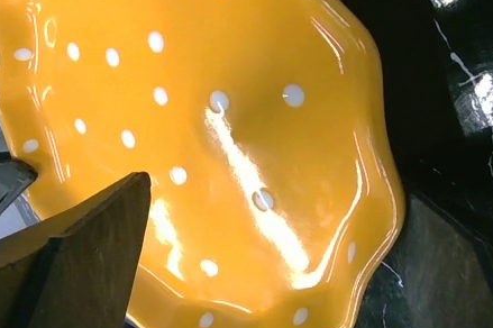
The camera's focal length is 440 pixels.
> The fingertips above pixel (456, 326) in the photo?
Yes.
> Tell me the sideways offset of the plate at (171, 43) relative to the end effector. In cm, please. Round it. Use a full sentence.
For the fingers to line up with the plate at (171, 43), the hand should shift 3 cm to the left.
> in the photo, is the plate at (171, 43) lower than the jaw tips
No.
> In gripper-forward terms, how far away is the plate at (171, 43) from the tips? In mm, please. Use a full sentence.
Counting only the direction the gripper points, the plate at (171, 43) is ahead of the jaw tips by 45 mm.
